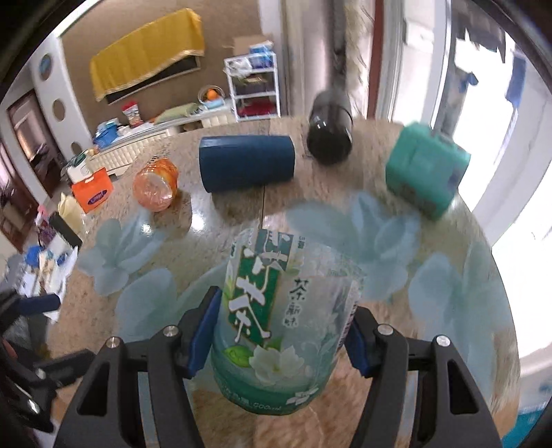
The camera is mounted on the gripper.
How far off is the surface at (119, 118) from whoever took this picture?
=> Estimated at 148.1 cm.
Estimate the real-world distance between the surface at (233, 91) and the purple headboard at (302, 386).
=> I don't see the purple headboard anywhere in the frame.
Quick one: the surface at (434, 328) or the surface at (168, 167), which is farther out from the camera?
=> That would be the surface at (168, 167).
